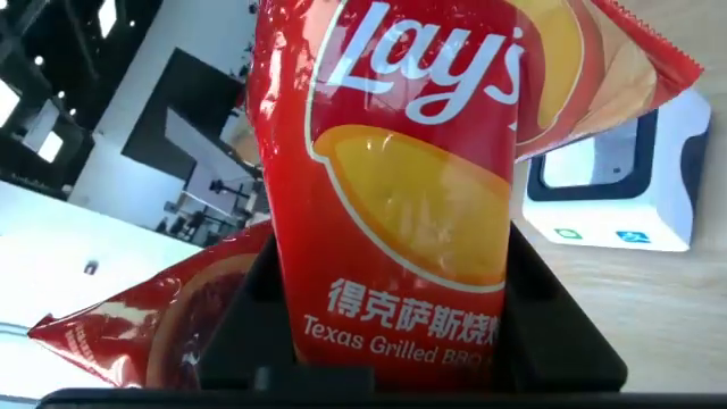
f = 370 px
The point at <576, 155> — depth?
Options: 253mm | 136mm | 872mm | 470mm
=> 253mm
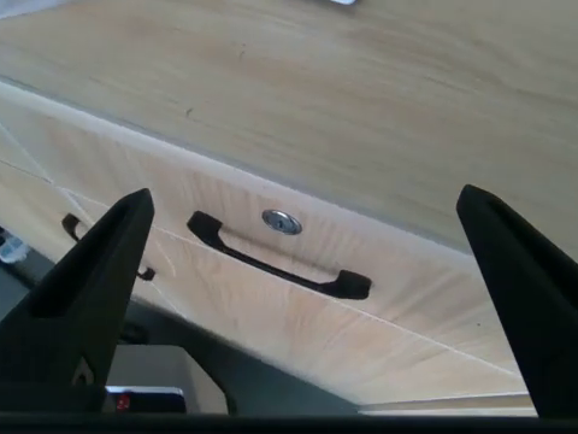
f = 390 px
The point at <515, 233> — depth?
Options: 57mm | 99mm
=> 99mm
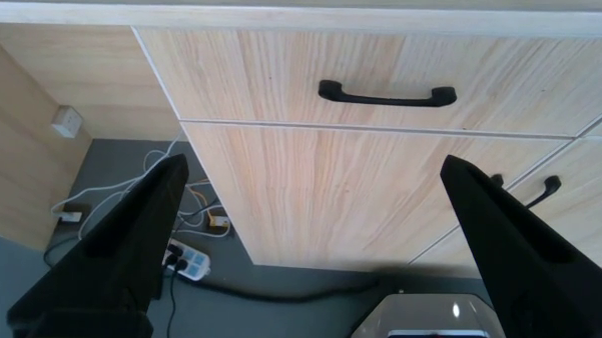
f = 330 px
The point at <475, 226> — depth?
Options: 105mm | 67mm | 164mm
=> 105mm
